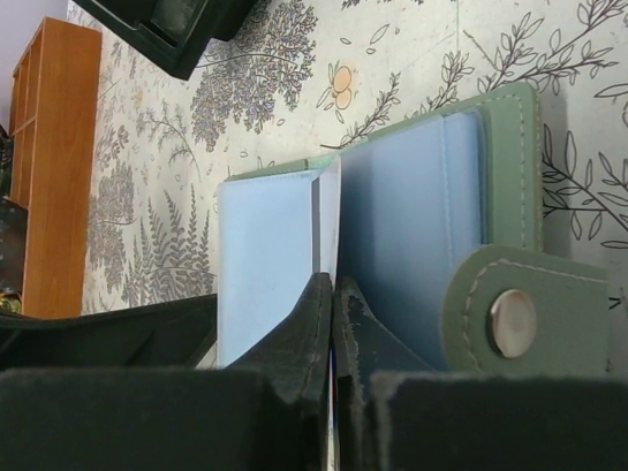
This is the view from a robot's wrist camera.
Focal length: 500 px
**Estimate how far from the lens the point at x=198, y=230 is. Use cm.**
Relative to the camera, the point at x=198, y=230 sits at a depth of 27.4 cm.

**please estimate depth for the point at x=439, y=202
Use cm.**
The depth of the point at x=439, y=202 is 12.1 cm.

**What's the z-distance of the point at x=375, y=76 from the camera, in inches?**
From where the picture was taken, the point at x=375, y=76 is about 6.5 in away.

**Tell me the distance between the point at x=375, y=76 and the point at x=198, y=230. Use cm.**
The direct distance between the point at x=375, y=76 and the point at x=198, y=230 works out to 14.6 cm.

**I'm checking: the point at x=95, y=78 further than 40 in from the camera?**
No.

